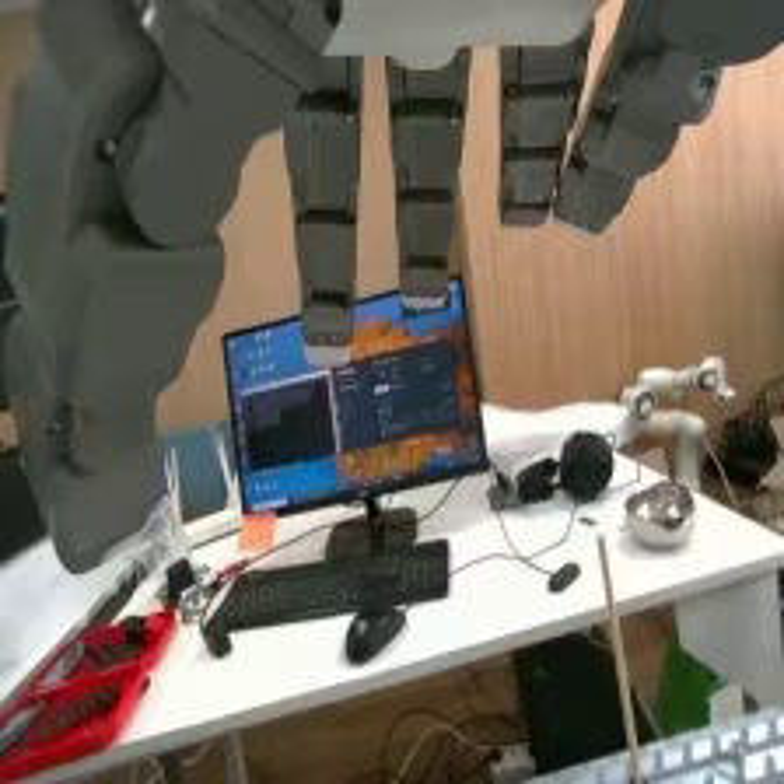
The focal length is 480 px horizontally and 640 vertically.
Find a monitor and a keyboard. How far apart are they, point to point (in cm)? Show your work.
Monitor: pixel (404, 411), depth ≈ 104.2 cm
Keyboard: pixel (414, 575), depth ≈ 86.0 cm
Gap in the image plane ≈ 21.7 cm
Depth gap = 104.2 - 86.0 = 18.2 cm
Total distance = sqrt(gap in the image plane^2 + depth gap^2) = sqrt(21.7^2 + 18.2^2) = 28.3 cm
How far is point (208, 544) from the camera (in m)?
1.276
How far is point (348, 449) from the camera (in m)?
1.052
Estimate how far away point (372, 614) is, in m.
0.743
